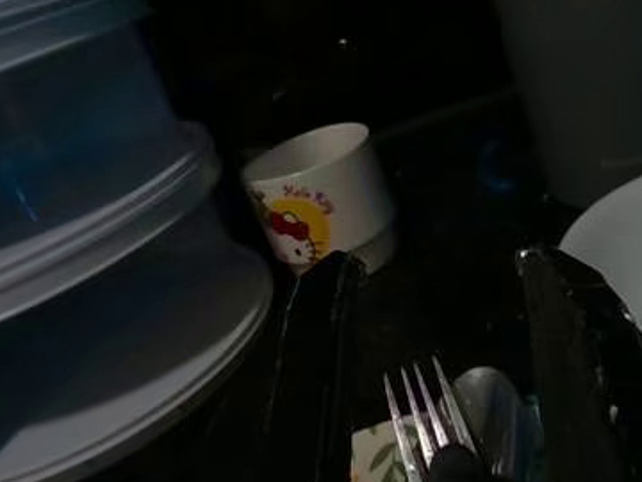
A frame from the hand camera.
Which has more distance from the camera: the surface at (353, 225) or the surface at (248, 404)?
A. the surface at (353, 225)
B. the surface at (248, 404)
A. the surface at (353, 225)
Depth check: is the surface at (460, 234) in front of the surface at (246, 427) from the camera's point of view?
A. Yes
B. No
B. No
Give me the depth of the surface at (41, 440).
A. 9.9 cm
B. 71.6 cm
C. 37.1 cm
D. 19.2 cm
C. 37.1 cm
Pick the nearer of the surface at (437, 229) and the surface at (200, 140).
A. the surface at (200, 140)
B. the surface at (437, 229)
A. the surface at (200, 140)
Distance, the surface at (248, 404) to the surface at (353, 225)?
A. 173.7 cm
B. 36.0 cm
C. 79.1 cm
B. 36.0 cm
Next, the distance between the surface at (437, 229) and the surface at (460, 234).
2.1 cm
